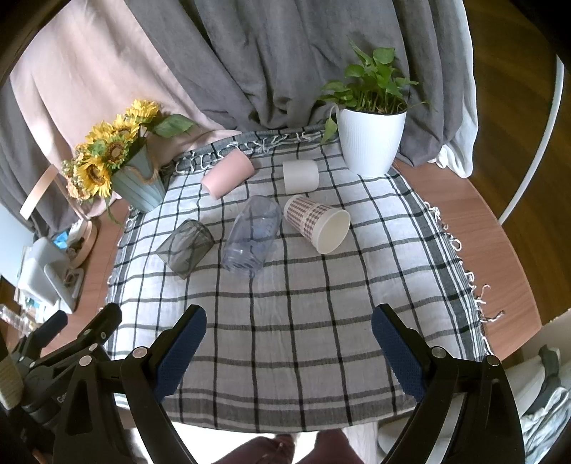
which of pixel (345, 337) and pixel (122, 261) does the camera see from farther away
pixel (122, 261)
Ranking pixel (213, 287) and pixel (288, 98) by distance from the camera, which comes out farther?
pixel (288, 98)
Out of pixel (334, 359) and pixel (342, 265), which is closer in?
pixel (334, 359)
